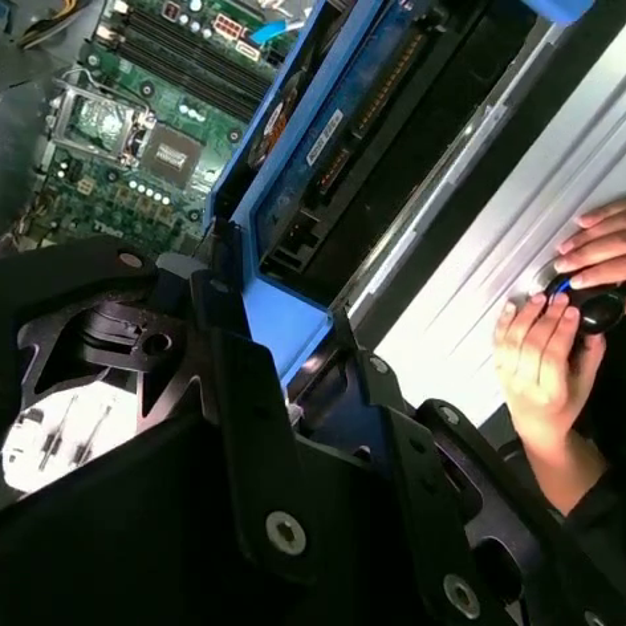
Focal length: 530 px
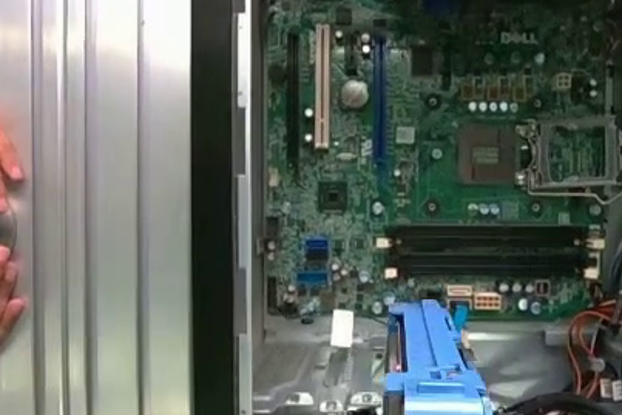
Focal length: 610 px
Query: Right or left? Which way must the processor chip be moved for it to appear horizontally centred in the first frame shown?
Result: Right
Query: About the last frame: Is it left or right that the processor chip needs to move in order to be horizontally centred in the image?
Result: Left
